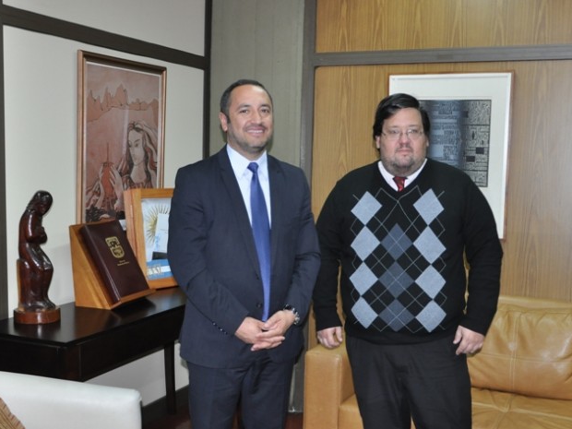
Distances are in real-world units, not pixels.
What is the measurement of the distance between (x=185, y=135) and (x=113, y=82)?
65 cm

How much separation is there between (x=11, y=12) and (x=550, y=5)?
2.32 metres

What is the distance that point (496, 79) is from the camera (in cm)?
312

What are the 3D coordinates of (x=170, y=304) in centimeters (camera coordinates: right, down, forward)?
(-51, 40, 292)

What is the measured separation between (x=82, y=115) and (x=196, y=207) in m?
1.14

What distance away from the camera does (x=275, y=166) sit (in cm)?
225

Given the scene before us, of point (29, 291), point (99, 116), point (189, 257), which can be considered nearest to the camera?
point (189, 257)

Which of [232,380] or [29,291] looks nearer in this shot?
[232,380]

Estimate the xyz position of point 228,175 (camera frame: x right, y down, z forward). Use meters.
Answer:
(-0.18, -0.12, 2.13)

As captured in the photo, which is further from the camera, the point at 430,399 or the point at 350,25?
the point at 350,25

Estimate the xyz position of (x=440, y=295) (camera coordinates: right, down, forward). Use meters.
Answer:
(0.48, 0.25, 2.08)

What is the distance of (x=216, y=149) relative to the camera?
12.6ft

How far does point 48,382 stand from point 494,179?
7.08 ft

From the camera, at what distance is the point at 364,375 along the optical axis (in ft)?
7.16

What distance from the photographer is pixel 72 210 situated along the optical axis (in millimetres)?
2952

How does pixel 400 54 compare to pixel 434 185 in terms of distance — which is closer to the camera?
pixel 434 185

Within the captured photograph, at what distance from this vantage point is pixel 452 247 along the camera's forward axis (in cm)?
209

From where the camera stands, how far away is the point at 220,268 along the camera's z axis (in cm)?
206

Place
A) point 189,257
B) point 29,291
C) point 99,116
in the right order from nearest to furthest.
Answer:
point 189,257 < point 29,291 < point 99,116

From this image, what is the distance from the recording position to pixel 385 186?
2154 mm

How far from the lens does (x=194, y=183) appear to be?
210cm

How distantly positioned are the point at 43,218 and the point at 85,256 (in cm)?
25

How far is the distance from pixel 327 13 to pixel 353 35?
0.18 m
